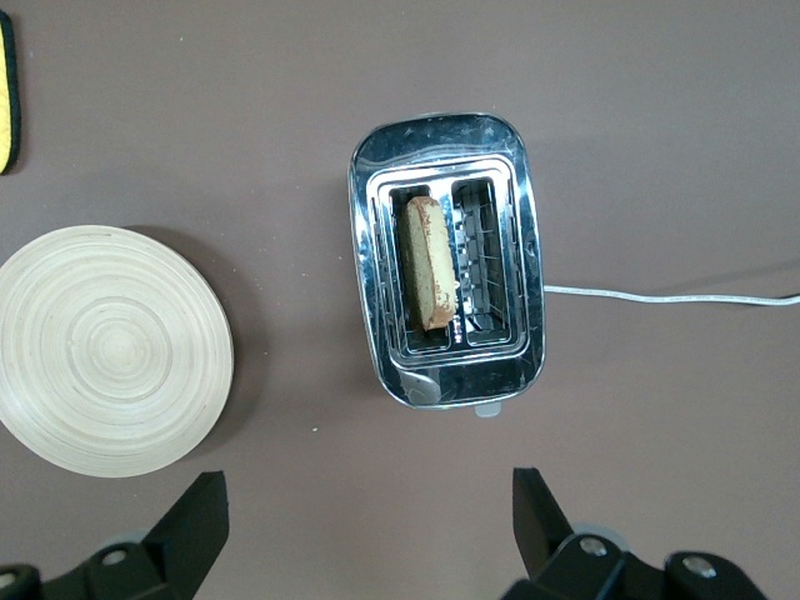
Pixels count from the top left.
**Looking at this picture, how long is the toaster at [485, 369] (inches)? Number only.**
9.7

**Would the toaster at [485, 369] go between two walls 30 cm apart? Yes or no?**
Yes

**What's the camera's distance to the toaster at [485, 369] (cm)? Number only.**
42.1

